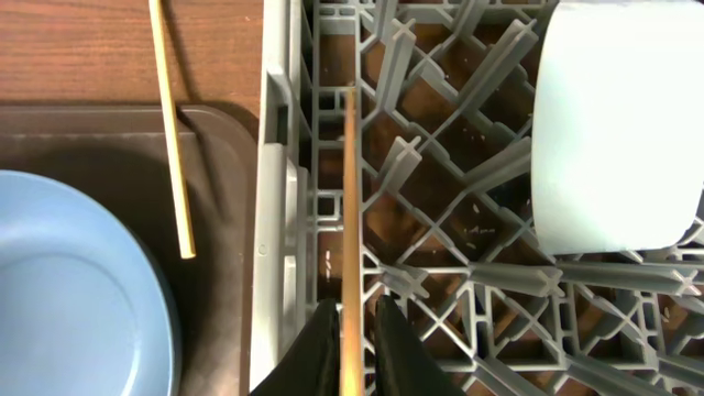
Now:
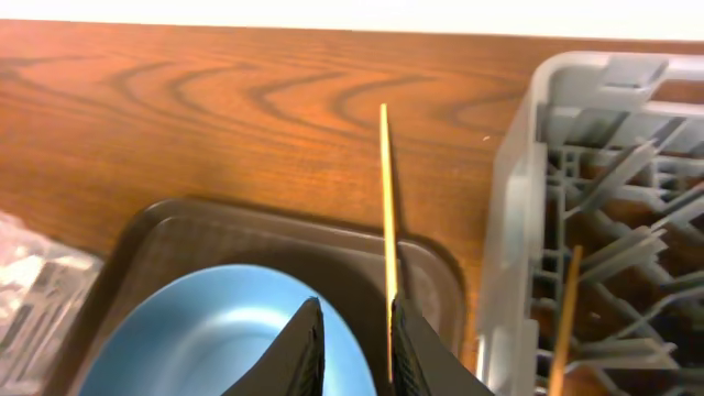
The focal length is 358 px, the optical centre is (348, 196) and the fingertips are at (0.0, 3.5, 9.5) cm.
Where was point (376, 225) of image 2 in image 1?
[157, 97]
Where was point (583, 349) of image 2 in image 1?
[379, 175]
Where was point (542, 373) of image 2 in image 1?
[328, 212]
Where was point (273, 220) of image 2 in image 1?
[23, 115]
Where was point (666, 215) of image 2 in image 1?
[453, 31]
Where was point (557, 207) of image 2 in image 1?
[354, 39]
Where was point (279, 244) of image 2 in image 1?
[41, 145]
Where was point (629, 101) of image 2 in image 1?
out of view
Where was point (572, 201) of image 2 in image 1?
[367, 30]
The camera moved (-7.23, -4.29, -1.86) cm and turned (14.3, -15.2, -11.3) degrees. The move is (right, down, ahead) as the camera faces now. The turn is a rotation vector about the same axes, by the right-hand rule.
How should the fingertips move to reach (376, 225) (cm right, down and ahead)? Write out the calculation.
In image 1: (157, 97)
Lens distortion: small
With the camera's turn undone = (157, 97) rotated by (-14.3, 15.2, 11.3) degrees = (283, 171)
Shift in x = 283 − 376 = -93 px
Pixels from centre = 283 − 348 = -65 px
Depth = (focal length × move right − pixels from centre × move ahead) / shift = (358 × (-7.23) − (-65) × (-1.86)) / (-93) = (-2588.34 − 120.9) / (-93) = -2709.24 / (-93) = 29.1 cm
Right of the camera = (x − centre x) × depth / focal length = (376 − 348) × 29.1 / 358 = 2.3 cm
Down from the camera = (y − centre y) × depth / focal length = (225 − 196) × 29.1 / 358 = 2.4 cm
Offset = (right, down, depth) − fingertips = (2.3, 2.4, 29.1) − (0.0, 3.5, 9.5) = (2.3, -1.1, 19.6) cm
Between the fingers? no
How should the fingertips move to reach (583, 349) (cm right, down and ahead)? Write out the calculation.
In image 1: (379, 175)
Lens distortion: small
With the camera's turn undone = (379, 175) rotated by (-14.3, 15.2, 11.3) degrees = (475, 284)
Shift in x = 475 − 583 = -108 px
Pixels from centre = 475 − 348 = 127 px
Depth = (focal length × move right − pixels from centre × move ahead) / shift = (358 × (-7.23) − 127 × (-1.86)) / (-108) = (-2588.34 − (-236.22)) / (-108) = -2352.12 / (-108) = 21.8 cm
Right of the camera ≈ 14.5 cm
Down from the camera ≈ 9.4 cm
Offset = (right, down, depth) − fingertips = (14.5, 9.4, 21.8) − (0.0, 3.5, 9.5) = (14.5, 5.9, 12.3) cm
Between the fingers? no
